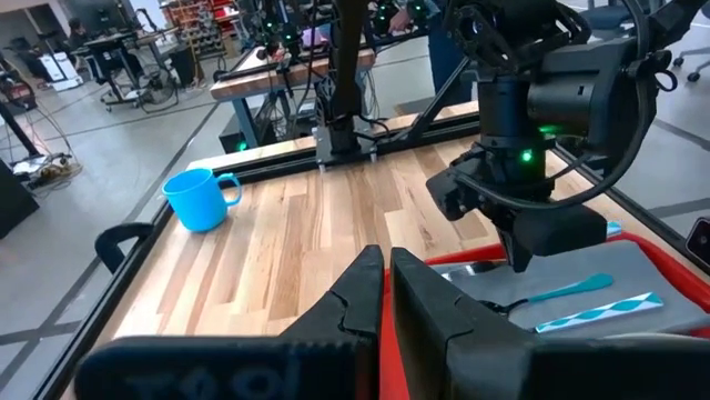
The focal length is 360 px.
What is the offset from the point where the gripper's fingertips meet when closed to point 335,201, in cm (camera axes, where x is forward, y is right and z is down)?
(52.6, -4.8, -2.2)

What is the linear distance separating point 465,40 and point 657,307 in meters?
0.32

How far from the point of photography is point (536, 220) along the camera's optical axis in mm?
293

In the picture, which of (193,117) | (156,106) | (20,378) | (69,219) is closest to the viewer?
(20,378)

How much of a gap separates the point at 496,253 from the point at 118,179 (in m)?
3.69

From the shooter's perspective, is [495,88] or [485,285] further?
[485,285]

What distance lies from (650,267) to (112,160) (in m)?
4.41

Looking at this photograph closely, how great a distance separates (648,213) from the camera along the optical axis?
1.506 feet

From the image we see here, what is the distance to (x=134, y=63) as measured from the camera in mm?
4996

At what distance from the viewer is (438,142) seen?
2.429 feet

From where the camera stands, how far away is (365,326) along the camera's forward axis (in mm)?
61

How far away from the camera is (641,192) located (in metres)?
1.75

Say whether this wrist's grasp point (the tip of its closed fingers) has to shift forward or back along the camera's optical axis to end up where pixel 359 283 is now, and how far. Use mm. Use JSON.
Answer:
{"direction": "back", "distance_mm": 31}

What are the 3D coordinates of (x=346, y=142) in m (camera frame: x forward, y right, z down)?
(0.733, -0.022, -0.123)

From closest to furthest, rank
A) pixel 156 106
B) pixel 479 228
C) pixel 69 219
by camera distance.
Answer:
pixel 479 228, pixel 69 219, pixel 156 106

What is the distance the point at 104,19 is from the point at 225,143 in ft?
13.58

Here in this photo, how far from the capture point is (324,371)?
36mm

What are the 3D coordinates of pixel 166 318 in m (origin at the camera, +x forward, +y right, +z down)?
(0.477, -0.255, 0.154)

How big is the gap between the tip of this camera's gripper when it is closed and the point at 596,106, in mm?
216

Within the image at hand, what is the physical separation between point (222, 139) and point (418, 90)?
1.94 m

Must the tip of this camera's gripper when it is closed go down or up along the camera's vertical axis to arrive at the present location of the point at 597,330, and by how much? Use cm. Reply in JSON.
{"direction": "down", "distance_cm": 10.5}

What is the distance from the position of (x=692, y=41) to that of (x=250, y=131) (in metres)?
3.46

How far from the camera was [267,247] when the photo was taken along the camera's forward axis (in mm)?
563

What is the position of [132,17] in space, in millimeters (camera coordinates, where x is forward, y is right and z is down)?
(4778, -3021, -2494)

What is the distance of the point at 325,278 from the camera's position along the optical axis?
48.2 cm

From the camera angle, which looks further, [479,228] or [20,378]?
[20,378]

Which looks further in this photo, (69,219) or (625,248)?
(69,219)
